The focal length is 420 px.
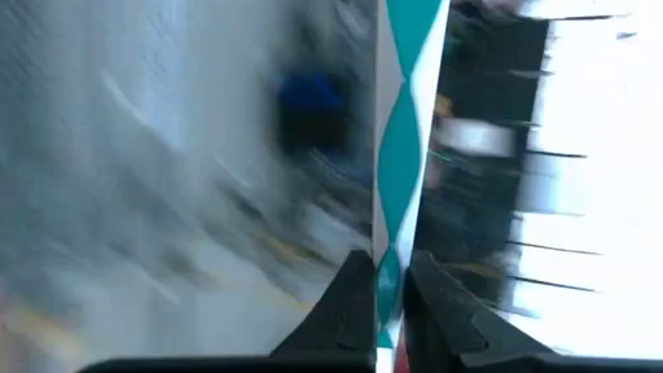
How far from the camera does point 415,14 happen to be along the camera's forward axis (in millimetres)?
75

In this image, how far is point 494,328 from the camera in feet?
0.217

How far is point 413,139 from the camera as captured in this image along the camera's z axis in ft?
0.269

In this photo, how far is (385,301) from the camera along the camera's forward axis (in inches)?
3.54

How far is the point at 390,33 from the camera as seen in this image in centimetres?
7.7

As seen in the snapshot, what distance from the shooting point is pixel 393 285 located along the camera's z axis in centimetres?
8.9

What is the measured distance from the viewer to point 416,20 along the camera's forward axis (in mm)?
75

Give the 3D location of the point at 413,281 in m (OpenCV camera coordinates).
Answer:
(0.017, 0.020, 0.086)

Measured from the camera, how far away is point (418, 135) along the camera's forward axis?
0.082 meters

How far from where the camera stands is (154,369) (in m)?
0.034
